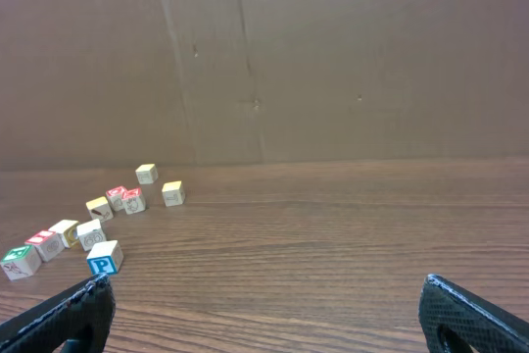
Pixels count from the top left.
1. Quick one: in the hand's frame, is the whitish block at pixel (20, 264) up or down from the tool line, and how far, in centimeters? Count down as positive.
20.1
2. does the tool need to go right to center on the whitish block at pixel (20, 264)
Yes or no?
no
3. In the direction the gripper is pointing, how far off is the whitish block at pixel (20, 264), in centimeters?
24.7
